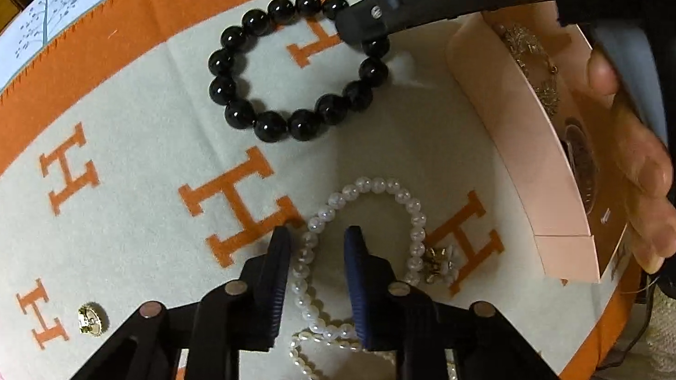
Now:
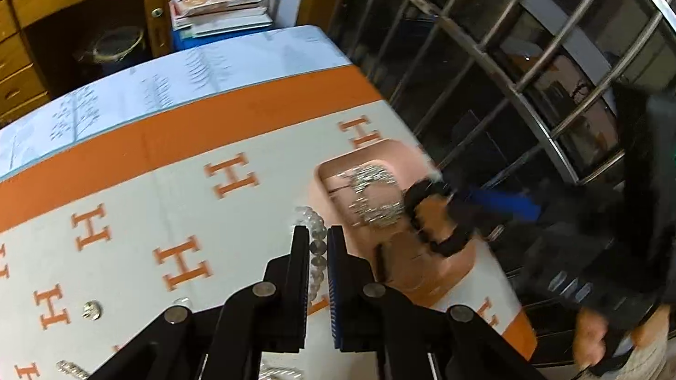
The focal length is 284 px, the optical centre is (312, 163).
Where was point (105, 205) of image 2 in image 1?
[85, 124]
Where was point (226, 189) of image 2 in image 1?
[311, 50]
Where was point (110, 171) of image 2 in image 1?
[93, 65]
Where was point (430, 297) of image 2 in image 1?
[600, 223]
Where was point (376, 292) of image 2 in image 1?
on the gripper
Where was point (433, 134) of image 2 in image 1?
hidden
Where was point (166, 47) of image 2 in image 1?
out of view
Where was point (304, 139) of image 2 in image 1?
out of view
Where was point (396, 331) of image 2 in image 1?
on the gripper
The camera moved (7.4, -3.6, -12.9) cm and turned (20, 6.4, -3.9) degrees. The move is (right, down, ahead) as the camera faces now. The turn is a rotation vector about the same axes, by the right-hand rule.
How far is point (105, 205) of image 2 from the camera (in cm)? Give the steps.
In image 1: (85, 124)
Lens distortion: too large to triangulate
Estimated depth ≈ 24.5 cm
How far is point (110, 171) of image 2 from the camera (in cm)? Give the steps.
In image 1: (93, 65)
Lens distortion: too large to triangulate
Estimated depth ≈ 26.5 cm
